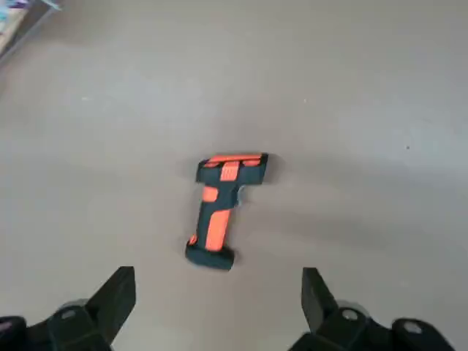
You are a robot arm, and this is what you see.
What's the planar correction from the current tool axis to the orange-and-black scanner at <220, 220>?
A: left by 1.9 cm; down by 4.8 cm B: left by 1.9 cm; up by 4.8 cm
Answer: A
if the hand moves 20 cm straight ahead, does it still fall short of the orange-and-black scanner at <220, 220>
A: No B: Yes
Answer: B
